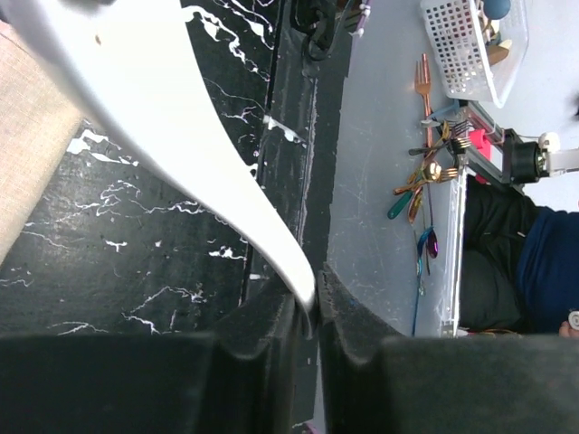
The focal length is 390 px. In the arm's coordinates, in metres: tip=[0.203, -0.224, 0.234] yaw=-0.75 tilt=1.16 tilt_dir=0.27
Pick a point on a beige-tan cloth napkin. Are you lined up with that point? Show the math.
Beige-tan cloth napkin: at (7, 117)
Spot straight below the gripper: (84, 247)
Gap right in the picture ≈ -0.054 m
Gap up in the picture ≈ 0.082 m
Picture right, in the arm's axes = (cos(yaw), sin(yaw)) = (cos(-0.75), sin(-0.75)) = (0.732, -0.682)
Picture up, in the arm's axes = (-sin(yaw), cos(yaw)) = (0.682, 0.732)
Move = gap right * picture right + gap up * picture up = -0.054 * (0.732, -0.682) + 0.082 * (0.682, 0.732) = (0.016, 0.097) m
New position = tip + move = (0.203, -0.224) + (0.016, 0.097) = (0.219, -0.127) m
Length of the move = sqrt(0.016^2 + 0.097^2) = 0.098 m
Lined up (within 0.02 m)? 0.098 >= 0.02, so no
